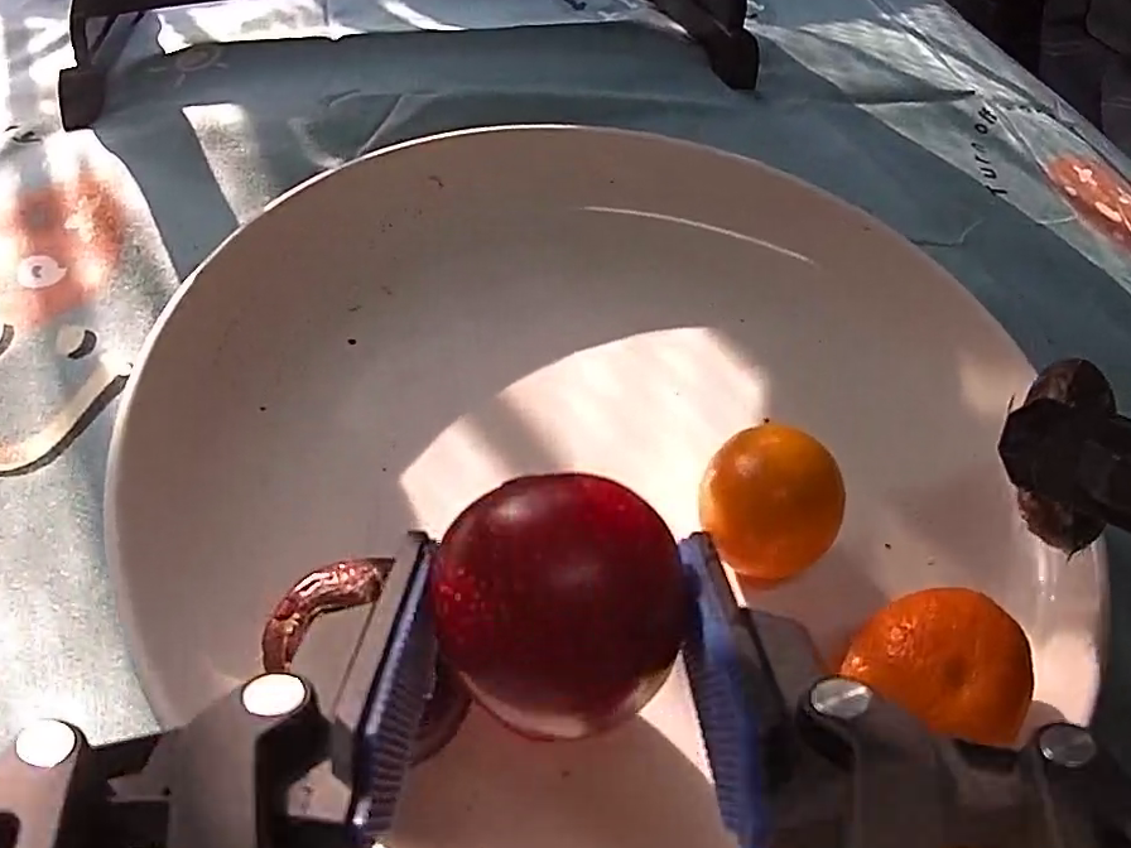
Q1. In the real world, how wide is the red apple near (564,608) in centimeters? Answer in a sentence.
A1. I'd put it at 3.5 cm.

Q2. Which one is less deep in the scene, the red apple near (564,608) or the white plate? Answer in a sentence.
A2. That's the red apple.

